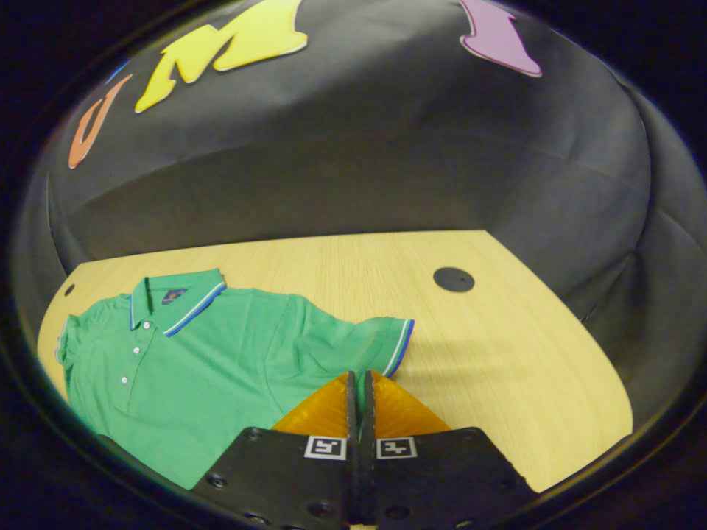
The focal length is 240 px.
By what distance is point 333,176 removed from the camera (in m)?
0.287

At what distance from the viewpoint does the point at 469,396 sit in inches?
5.56

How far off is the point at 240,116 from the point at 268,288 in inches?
9.74

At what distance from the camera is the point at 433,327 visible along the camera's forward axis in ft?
0.684

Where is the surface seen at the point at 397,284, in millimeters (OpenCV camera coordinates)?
(50, 25, 265)

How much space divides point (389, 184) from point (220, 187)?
0.781 feet

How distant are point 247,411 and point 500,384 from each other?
205 mm

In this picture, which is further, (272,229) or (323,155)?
(272,229)

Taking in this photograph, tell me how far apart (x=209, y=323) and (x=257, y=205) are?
0.197 m

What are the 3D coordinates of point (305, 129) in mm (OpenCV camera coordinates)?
(-58, -182, 232)

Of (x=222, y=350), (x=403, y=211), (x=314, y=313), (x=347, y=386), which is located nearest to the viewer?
(x=347, y=386)

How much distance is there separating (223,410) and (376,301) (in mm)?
191

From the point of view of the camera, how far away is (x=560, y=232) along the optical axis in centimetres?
29.8

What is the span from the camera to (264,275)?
0.287 metres

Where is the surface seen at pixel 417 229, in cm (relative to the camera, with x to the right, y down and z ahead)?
(10.4, -6.6, 36.8)

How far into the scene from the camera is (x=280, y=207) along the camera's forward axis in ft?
1.046

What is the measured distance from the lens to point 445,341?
19.2 cm

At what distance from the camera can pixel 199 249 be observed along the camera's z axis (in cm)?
34.9

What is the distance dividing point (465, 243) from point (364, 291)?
20.0cm

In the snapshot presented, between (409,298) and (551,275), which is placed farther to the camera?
(551,275)

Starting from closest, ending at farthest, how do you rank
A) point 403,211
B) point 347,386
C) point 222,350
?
point 347,386 < point 222,350 < point 403,211

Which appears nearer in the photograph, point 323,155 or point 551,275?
point 323,155

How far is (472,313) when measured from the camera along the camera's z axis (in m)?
0.220
